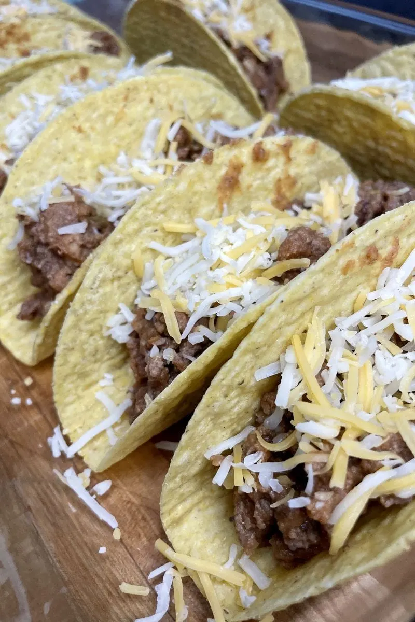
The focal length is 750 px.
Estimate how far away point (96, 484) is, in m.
0.239
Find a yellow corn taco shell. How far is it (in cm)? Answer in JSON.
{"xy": [123, 286], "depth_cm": 23.2}
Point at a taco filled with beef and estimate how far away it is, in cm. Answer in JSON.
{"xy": [190, 285], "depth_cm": 22.0}
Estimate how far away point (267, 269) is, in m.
0.215
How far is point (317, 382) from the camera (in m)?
0.190
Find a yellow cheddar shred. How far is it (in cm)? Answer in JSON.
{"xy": [200, 565], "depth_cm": 20.8}
